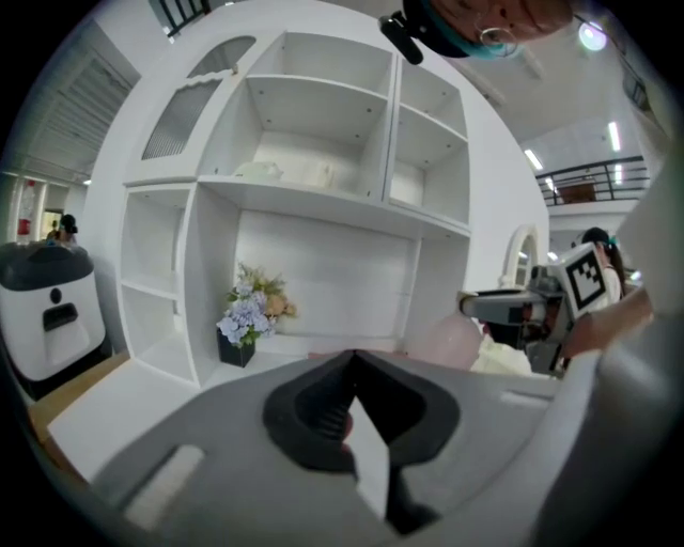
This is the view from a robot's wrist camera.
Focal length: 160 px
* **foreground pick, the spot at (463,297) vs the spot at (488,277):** The spot at (463,297).
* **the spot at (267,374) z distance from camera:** 7 cm.
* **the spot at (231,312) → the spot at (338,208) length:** 36 cm.
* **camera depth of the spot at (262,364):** 45 cm.
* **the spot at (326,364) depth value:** 9 cm.
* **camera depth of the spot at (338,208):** 38 cm.
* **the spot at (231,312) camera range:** 33 cm.
